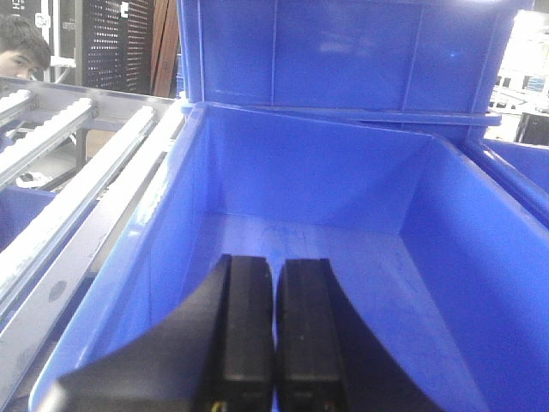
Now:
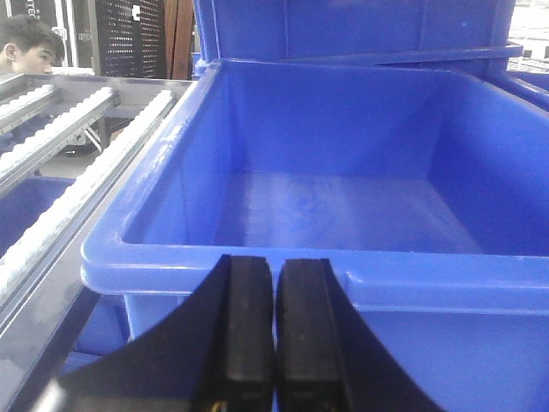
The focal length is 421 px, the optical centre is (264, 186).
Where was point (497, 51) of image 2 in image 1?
[477, 119]
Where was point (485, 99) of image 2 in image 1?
[462, 174]
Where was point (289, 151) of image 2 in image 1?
[266, 197]
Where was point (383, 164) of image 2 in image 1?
[358, 217]
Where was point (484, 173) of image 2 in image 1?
[454, 247]
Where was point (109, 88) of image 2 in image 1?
[88, 100]
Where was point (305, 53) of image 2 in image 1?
[290, 103]
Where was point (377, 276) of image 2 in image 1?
out of view
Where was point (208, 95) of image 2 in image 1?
[186, 154]
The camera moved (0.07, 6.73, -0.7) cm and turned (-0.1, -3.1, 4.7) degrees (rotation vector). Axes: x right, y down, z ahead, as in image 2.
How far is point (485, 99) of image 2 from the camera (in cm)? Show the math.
Same point in image 1: (462, 174)
Lens distortion: small
Without the rotation = (462, 174) rotated by (0.1, 3.1, -4.7) degrees = (489, 155)
Parallax in y = 155 - 99 = 56 px
Pixels from centre = 155 - 186 = -31 px
Depth = (focal length · move down - pixels from centre · move ahead) / parallax = (421 · 6.73 - (-31) · (-0.7)) / 56 = (2833.33 - 21.7) / 56 = 2811.63 / 56 = 50.2 cm
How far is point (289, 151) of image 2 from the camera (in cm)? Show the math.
Same point in image 1: (266, 197)
Lens distortion: small
Without the rotation = (266, 197) rotated by (0.1, 3.1, -4.7) degrees = (290, 195)
Parallax in y = 195 - 151 = 44 px
Pixels from centre = 195 - 186 = 9 px
Depth = (focal length · move down - pixels from centre · move ahead) / parallax = (421 · 6.73 - 9 · (-0.7)) / 44 = (2833.33 - (-6.3)) / 44 = 2839.63 / 44 = 64.5 cm
